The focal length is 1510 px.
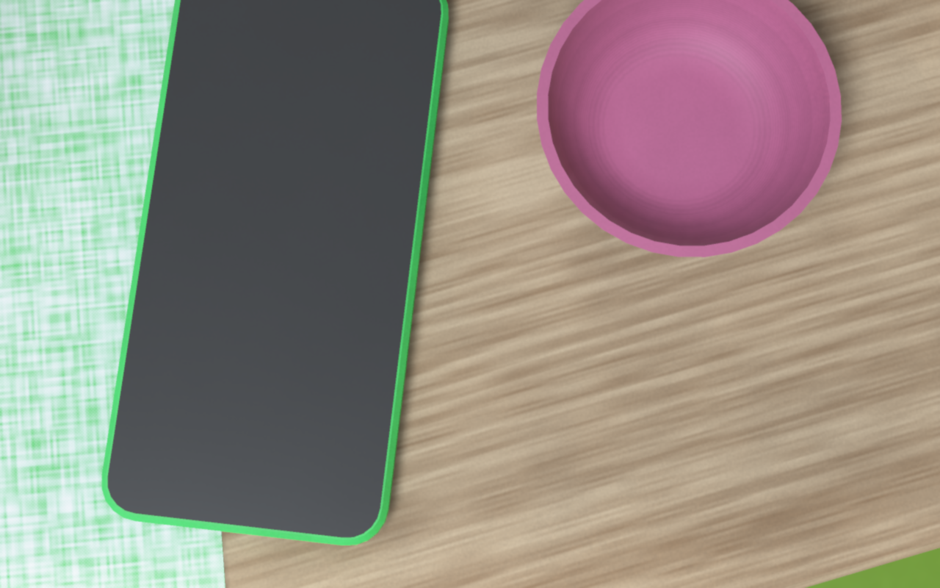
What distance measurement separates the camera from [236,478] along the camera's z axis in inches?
15.63

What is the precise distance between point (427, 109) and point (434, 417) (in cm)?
8.4

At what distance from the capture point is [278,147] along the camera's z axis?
41.2 cm

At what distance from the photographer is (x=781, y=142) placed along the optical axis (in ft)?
1.354

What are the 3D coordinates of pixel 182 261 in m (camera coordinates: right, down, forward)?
(-0.078, -0.009, 0.406)

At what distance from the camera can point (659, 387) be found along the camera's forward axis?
410mm

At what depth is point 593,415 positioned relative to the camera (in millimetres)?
409

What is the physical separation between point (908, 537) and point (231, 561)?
0.181 metres

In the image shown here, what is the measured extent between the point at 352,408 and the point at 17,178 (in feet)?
0.376

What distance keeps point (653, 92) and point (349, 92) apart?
8.4cm

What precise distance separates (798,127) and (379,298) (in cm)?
12.3

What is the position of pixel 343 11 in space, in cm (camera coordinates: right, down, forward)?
(-3.5, -7.8, 41.8)

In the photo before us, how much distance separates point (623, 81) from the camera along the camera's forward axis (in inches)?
16.54

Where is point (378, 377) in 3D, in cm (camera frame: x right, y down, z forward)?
(-2.4, 2.2, 40.1)

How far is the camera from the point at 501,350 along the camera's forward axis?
412 mm

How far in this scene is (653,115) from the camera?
418mm

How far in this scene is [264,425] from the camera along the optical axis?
1.310 ft

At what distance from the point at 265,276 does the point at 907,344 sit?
0.176 m
